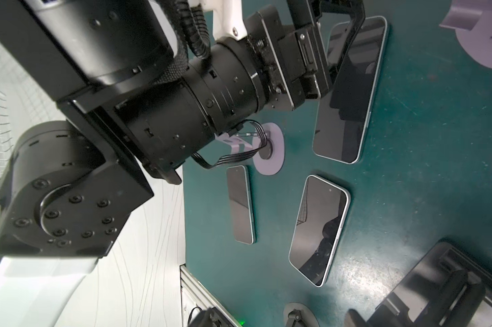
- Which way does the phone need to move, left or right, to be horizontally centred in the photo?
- left
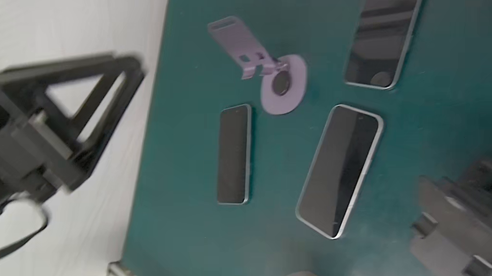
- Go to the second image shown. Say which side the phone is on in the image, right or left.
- right
